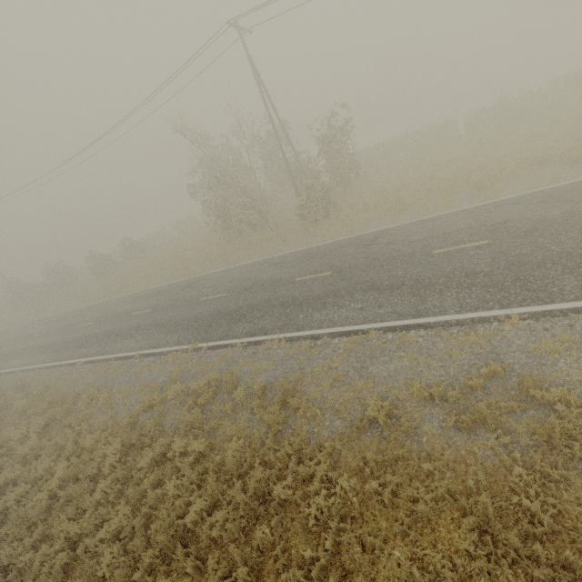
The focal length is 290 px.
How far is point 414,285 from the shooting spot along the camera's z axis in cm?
993

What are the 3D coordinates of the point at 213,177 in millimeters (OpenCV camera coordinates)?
(-5732, -8347, 21453)

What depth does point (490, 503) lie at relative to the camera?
4.59 metres

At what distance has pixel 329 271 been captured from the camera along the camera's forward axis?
42.6 ft

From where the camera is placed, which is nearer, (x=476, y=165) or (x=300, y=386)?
(x=300, y=386)

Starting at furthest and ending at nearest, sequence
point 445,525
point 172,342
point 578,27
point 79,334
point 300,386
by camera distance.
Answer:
point 578,27 > point 79,334 > point 172,342 > point 300,386 > point 445,525

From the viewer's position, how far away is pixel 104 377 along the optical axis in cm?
1378

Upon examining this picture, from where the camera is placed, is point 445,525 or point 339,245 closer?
point 445,525

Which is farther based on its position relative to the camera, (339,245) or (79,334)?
(79,334)

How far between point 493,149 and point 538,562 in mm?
20741

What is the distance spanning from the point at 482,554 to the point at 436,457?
4.75ft

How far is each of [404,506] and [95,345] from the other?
1768 cm

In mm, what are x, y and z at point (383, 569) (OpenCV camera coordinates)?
(1555, 4696, 4902)

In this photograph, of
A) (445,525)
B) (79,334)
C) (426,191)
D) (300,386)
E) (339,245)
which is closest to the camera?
(445,525)

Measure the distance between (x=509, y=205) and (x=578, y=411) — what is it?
9297 mm

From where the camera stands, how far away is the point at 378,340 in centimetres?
885

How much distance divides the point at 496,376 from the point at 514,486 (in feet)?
7.30

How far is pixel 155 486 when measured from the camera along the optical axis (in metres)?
7.97

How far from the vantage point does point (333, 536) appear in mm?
5363

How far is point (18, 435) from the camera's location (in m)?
12.0
